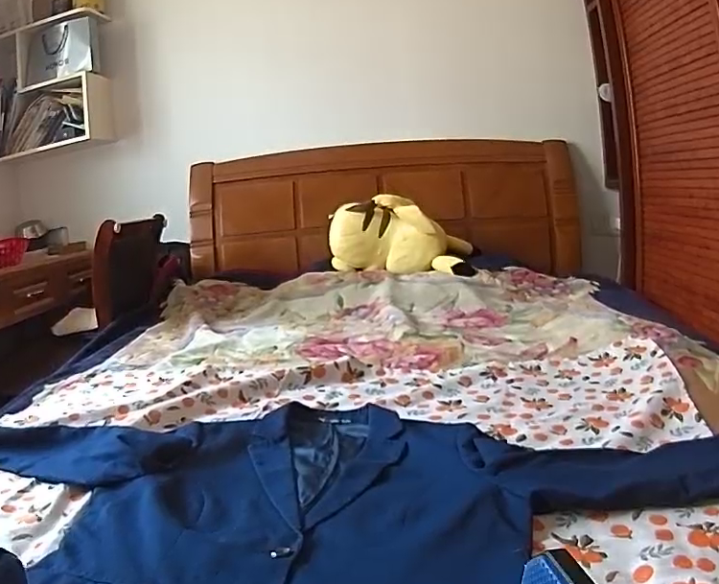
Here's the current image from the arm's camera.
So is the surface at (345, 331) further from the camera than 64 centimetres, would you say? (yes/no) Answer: Yes
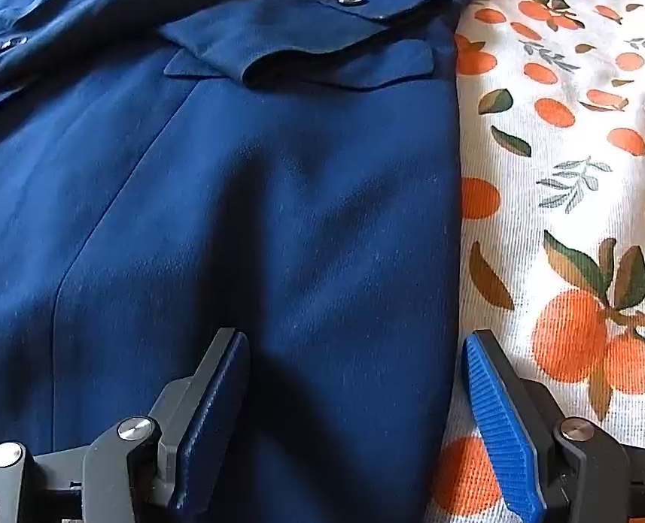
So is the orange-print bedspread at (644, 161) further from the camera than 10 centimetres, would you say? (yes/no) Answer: Yes
